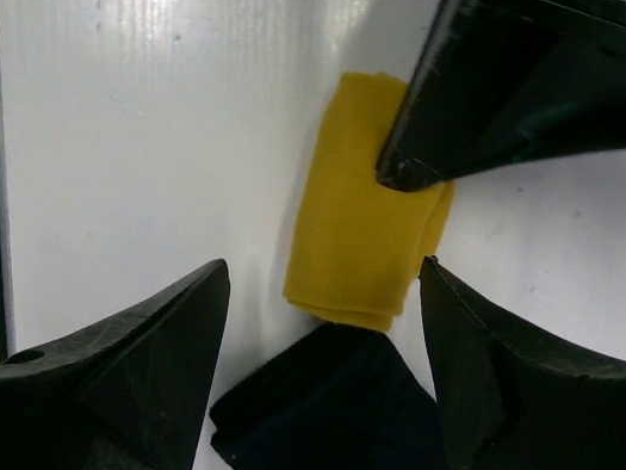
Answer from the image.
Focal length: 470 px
The camera sees the spot at 488,253 at a depth of 0.204 meters.
From the lens, the spot at 295,264 is about 0.170 meters away.
The straight-line distance between the spot at 295,264 and the spot at 479,68 is 0.091 meters.
The spot at 299,372 has a depth from the camera of 0.189 meters.
The spot at 614,229 has a depth from the camera of 0.208 meters.
